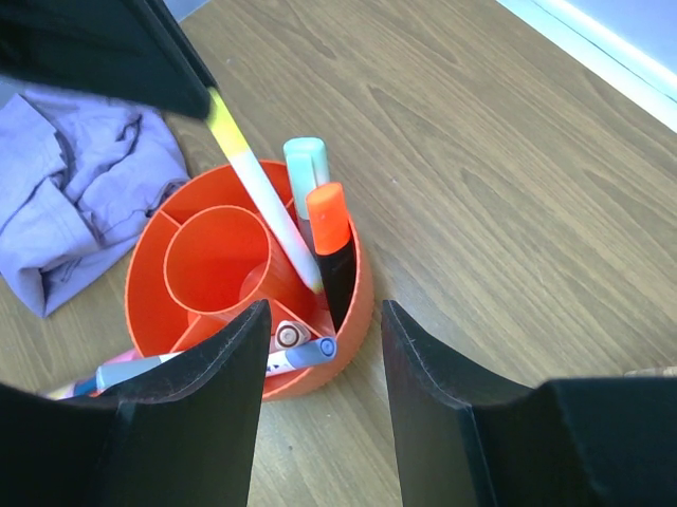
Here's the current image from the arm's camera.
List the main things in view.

Round holder, markers, cloth, wooden surface, dark gripper

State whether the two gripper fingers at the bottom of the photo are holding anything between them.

No, there is nothing clamped between the two gripper fingers.

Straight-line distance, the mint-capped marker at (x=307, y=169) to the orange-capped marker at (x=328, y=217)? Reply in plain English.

Best guess: 1.1 in.

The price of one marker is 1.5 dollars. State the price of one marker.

1.5 dollars

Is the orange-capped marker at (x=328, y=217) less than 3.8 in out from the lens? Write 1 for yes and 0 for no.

0

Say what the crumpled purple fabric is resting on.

The wood-grain surface

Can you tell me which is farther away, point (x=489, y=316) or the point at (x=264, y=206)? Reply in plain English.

Point (x=489, y=316), it's more distant.

